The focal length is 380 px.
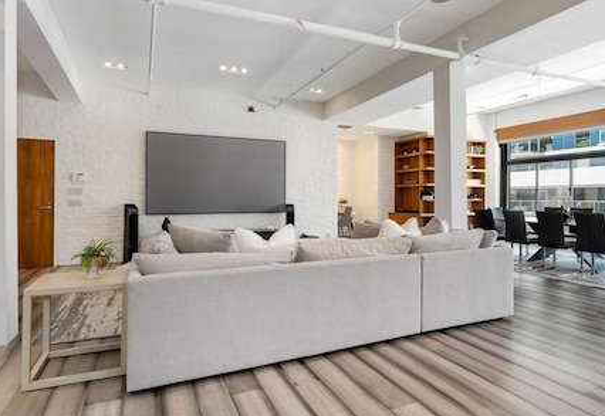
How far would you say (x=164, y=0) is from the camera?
2946mm

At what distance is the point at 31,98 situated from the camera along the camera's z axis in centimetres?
613

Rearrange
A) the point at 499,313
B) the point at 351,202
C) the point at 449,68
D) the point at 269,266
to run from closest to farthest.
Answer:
the point at 269,266
the point at 499,313
the point at 449,68
the point at 351,202

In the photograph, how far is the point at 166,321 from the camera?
7.03 ft

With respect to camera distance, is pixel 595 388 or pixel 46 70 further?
pixel 46 70

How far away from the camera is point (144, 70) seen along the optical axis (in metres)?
6.04

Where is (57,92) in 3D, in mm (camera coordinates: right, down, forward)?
(-3756, -1761, 5872)

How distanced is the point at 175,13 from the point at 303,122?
3.97m

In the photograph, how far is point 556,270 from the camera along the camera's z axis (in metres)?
5.61

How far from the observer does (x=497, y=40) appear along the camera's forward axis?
13.6 ft

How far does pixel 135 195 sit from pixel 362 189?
606 centimetres

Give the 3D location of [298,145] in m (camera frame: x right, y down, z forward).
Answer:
(-0.07, -1.30, 7.91)

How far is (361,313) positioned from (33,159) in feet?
19.8

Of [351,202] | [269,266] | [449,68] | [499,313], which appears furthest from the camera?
[351,202]

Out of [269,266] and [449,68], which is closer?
[269,266]

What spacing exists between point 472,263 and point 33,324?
3799 millimetres

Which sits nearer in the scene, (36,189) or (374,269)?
(374,269)

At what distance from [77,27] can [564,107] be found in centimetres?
910

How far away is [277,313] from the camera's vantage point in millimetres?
2431

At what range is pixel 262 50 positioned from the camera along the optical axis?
531 cm

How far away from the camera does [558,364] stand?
2443mm

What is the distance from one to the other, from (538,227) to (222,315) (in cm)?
527

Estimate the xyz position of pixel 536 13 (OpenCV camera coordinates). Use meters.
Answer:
(2.33, -1.93, 3.72)
